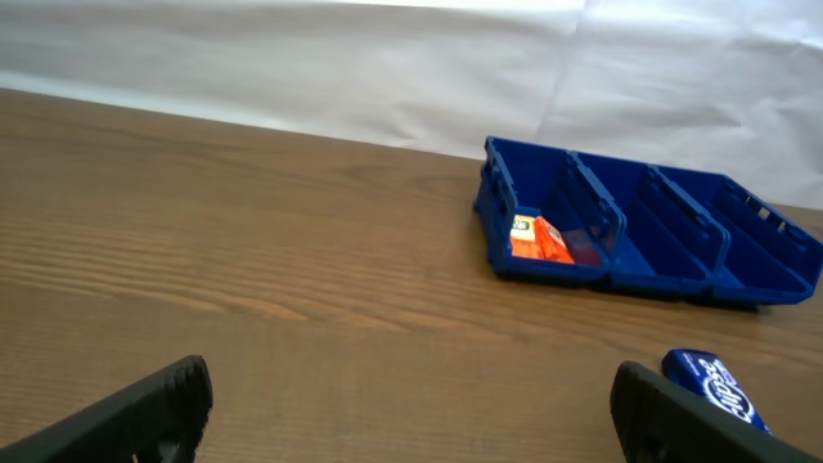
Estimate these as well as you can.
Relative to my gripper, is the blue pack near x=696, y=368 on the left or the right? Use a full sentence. For alignment with the blue pack near x=696, y=368, the direction of travel is right.
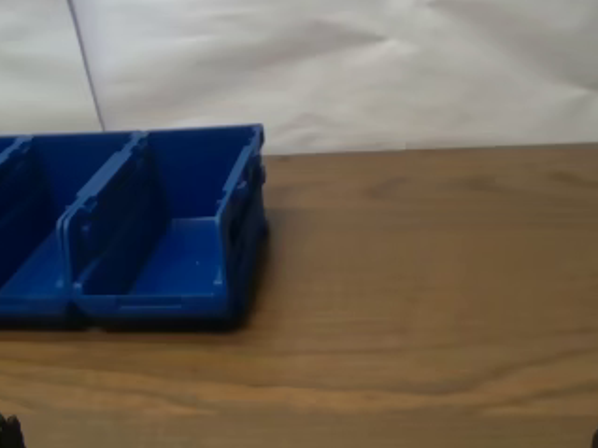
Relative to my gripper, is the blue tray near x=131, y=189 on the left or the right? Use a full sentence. For alignment with the blue tray, the direction of travel is left.
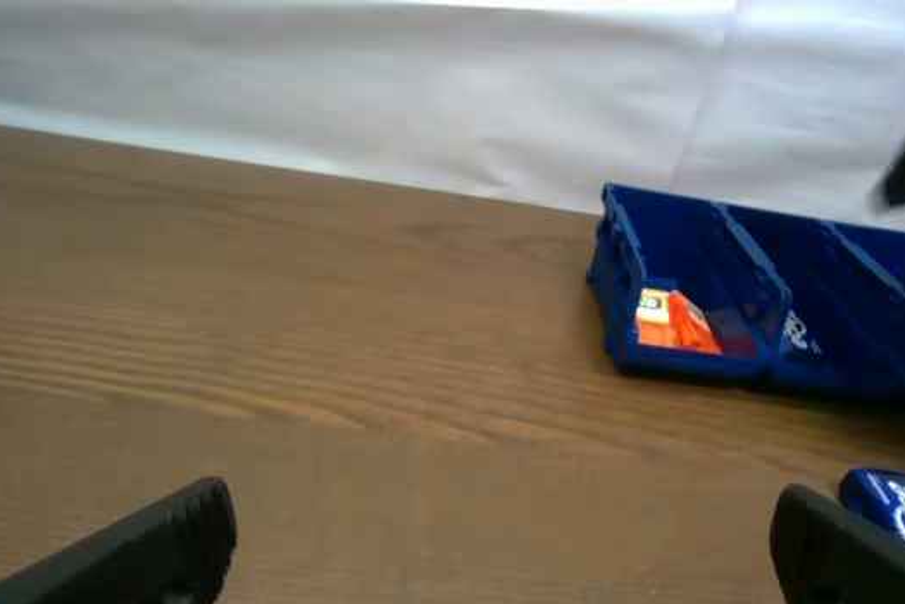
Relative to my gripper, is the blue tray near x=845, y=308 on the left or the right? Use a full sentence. For alignment with the blue tray, the direction of travel is right.
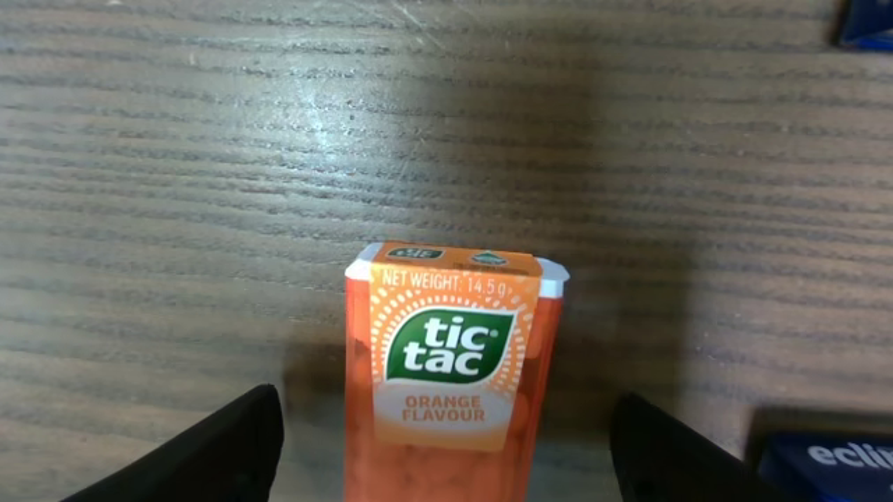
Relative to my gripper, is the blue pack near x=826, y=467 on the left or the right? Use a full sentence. For alignment with the blue pack near x=826, y=467, the direction of travel is right.
